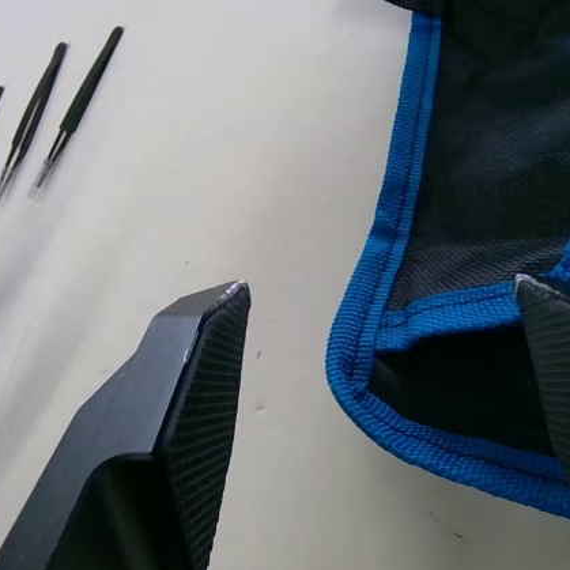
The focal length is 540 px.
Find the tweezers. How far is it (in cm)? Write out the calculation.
Location: (76, 110)
Endpoints: (35, 193), (118, 26)
Size in pixels = sqrt((118 - 35)^2 + (193 - 26)^2) = 186 px
Actual size: about 11.3 cm
Depth = focal length * actual size / size in pixels = 540 * 11.3 / 186 = 32.8 cm
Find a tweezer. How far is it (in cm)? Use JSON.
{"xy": [27, 125], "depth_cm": 33.4}
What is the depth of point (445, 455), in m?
0.11
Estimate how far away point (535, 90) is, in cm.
14.6
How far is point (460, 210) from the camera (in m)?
0.14
